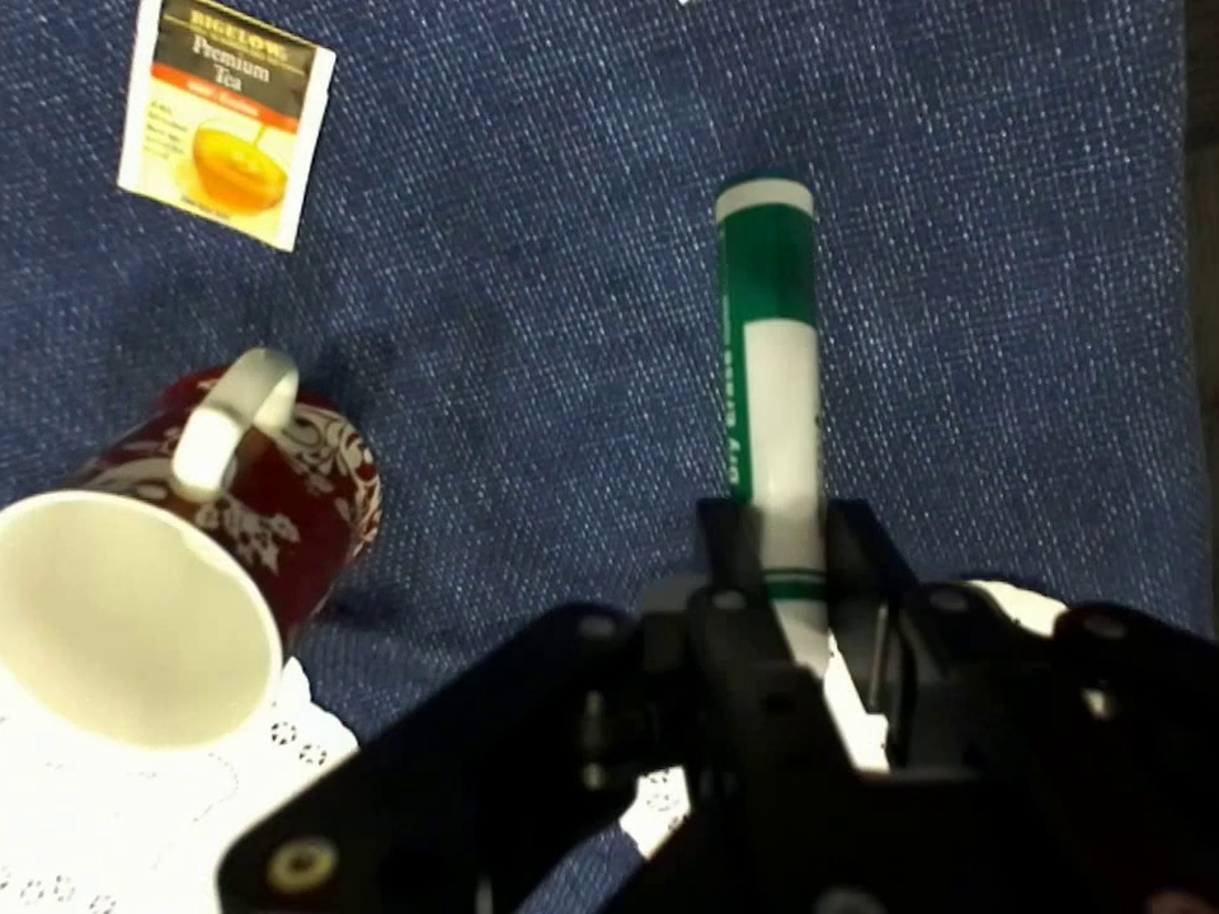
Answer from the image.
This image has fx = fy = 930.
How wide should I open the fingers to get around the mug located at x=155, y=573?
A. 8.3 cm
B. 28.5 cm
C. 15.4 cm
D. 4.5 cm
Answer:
A
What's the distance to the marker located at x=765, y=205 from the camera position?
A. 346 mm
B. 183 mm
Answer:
B
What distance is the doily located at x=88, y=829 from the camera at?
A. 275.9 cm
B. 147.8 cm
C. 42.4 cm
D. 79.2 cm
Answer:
C
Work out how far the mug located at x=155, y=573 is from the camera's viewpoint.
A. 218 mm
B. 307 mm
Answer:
B
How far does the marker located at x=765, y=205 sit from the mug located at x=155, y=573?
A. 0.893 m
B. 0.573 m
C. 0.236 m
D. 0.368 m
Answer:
C
